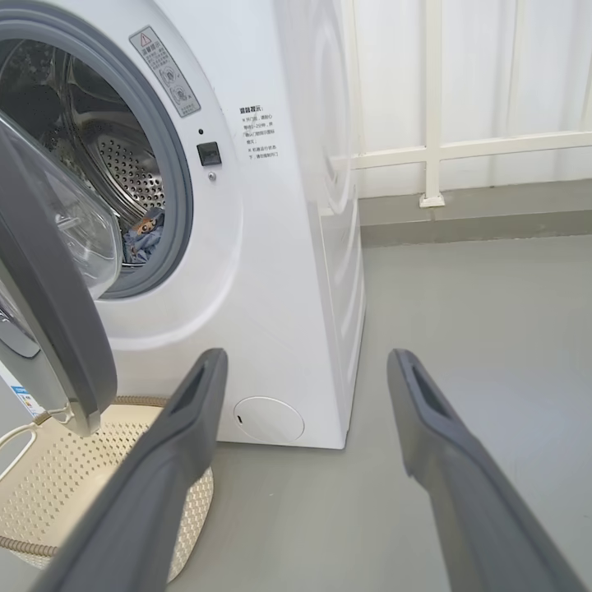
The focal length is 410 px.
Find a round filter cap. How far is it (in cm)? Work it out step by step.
Position in the image: (268, 418)
Opposite edges: (234, 413), (304, 427)
Size in the image = sqrt((304 - 234)**2 + (427 - 413)**2) = 71 px
True size ~ 10.1 cm
Depth = focal length * true size / size in the image = 410 * 10.1 / 71 = 58.3 cm
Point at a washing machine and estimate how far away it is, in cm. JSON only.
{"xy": [277, 247], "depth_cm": 42.1}
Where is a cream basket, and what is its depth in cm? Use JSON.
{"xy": [7, 526], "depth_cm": 50.9}
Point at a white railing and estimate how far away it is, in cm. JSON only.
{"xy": [509, 139], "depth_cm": 107.4}
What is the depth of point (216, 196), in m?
0.421
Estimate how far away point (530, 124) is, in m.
1.076
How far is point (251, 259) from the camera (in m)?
0.436
